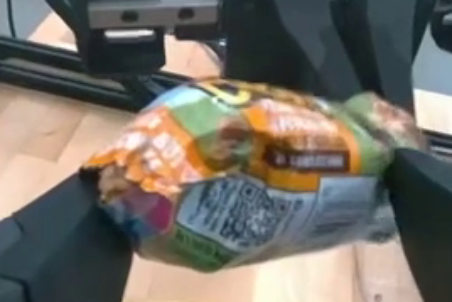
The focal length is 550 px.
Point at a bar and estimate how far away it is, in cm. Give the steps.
Location: (253, 169)
Opposite edges: (223, 80), (260, 260)
Apparent size = √((260 - 223)² + (260 - 80)²) = 184 px
Real size ≈ 3.5 cm
Depth = focal length · real size / apparent size = 550 · 3.5 / 184 = 10.5 cm
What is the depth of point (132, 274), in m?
0.50
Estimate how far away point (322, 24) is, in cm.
17.0
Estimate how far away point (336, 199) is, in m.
0.10
